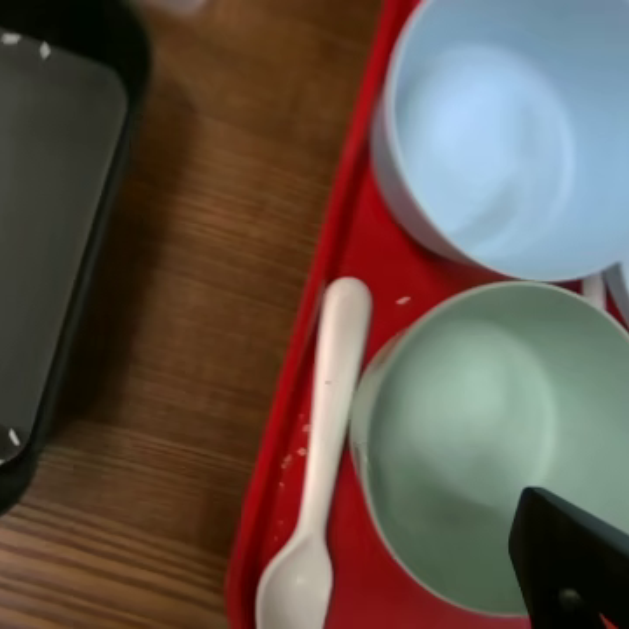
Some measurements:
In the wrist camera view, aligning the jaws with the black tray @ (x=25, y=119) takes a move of 0.084 metres left and 0.044 metres up.
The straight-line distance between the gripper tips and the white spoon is 0.156 metres.
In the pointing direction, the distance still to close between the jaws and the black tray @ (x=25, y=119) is 0.158 metres.
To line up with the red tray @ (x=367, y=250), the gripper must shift right.
